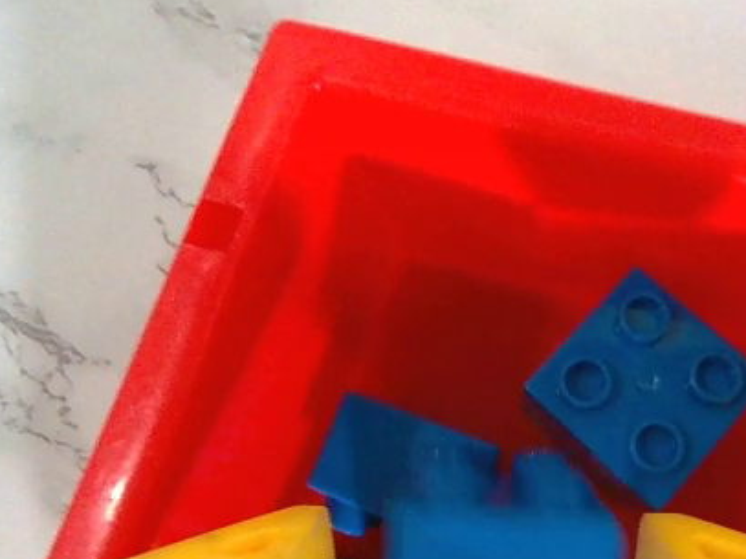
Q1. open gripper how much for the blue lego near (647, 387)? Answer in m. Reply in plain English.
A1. The true width of the blue lego near (647, 387) is 0.031m.

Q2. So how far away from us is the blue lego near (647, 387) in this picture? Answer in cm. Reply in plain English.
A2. In camera coordinates, the blue lego near (647, 387) has a depth of 12.7cm.

